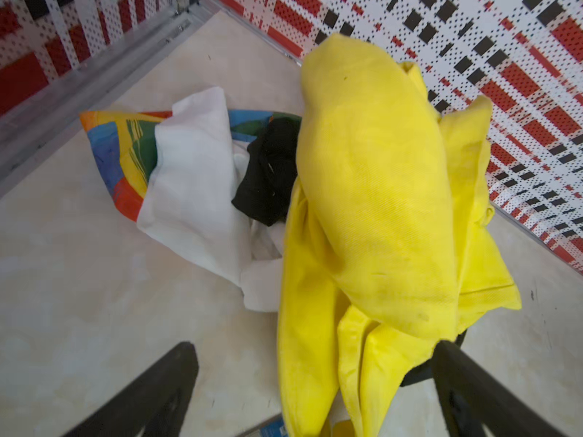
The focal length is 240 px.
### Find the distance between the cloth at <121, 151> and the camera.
Somewhere near 22.3 cm.

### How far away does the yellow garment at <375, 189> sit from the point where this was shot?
I'd estimate 16.2 cm.

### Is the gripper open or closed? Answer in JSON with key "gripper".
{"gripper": "open"}

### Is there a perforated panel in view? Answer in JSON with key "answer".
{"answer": "yes"}

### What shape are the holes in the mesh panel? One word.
Round

